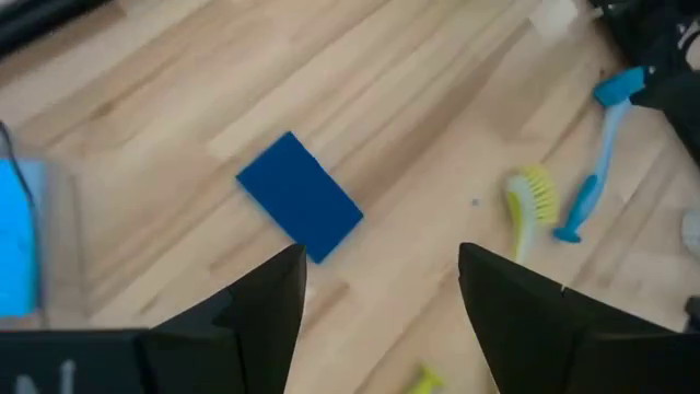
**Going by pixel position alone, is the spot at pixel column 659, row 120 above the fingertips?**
yes

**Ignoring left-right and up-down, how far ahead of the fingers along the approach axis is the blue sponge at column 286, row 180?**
~20.0cm

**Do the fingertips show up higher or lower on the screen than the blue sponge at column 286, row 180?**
lower

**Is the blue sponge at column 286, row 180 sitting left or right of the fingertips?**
left

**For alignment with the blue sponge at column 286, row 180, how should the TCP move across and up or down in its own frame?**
6.9cm to the left / 3.4cm down

